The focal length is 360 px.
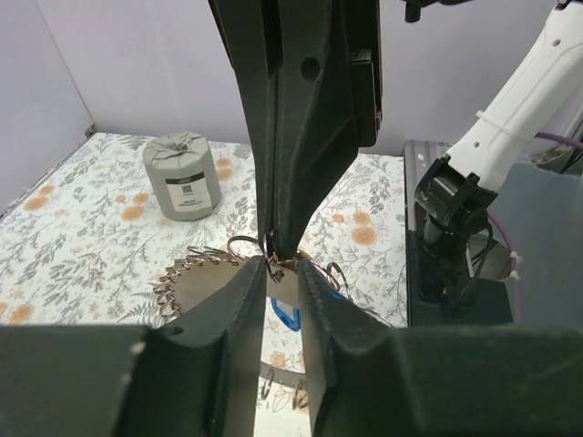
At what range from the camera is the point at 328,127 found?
16.7 cm

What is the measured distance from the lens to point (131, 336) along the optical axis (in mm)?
33

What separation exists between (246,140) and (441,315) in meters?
0.553

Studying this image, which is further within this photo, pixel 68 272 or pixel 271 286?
pixel 68 272

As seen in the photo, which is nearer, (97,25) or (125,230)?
(125,230)

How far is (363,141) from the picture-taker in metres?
0.196

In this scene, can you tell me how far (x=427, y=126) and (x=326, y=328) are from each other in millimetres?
740

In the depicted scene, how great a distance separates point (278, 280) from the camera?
0.166 metres

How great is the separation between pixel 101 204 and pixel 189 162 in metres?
0.232

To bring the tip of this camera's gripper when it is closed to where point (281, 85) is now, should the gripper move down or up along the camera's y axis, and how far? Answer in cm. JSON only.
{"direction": "up", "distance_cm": 7.5}

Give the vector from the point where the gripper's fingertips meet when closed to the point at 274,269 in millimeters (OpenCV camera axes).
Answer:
(-3, 4, 12)

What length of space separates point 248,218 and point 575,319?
1.580 feet

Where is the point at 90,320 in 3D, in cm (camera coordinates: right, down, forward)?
(-26.6, 13.5, 48.5)

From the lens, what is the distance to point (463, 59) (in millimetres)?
623

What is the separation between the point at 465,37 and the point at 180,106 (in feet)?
1.891

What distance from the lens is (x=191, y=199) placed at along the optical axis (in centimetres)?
58.1

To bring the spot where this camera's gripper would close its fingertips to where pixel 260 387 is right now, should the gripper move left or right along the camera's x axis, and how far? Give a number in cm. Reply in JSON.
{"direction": "left", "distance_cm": 2.7}

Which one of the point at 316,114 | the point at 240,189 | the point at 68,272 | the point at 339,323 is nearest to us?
the point at 339,323

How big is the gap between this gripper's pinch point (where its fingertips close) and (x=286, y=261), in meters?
0.011

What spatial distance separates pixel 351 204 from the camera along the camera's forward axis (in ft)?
2.059

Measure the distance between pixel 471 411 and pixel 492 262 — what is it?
571 millimetres

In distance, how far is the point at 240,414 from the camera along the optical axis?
0.269 feet

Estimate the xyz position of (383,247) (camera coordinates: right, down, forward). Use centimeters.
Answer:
(15.4, 3.9, 55.4)

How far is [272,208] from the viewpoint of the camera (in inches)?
6.19

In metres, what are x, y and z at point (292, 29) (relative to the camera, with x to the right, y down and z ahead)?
(0.003, -0.076, 0.140)

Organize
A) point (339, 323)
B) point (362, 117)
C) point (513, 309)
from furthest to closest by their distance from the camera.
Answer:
point (513, 309) > point (362, 117) > point (339, 323)

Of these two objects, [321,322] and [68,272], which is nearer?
[321,322]
